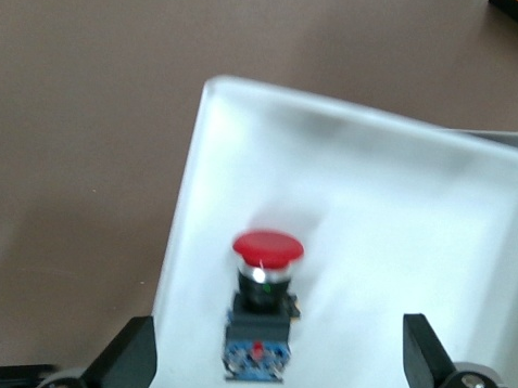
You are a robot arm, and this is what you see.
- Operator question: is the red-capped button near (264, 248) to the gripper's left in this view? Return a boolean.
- True
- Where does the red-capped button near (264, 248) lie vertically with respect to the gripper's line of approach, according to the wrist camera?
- 4 mm up
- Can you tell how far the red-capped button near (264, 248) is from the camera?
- 245 mm
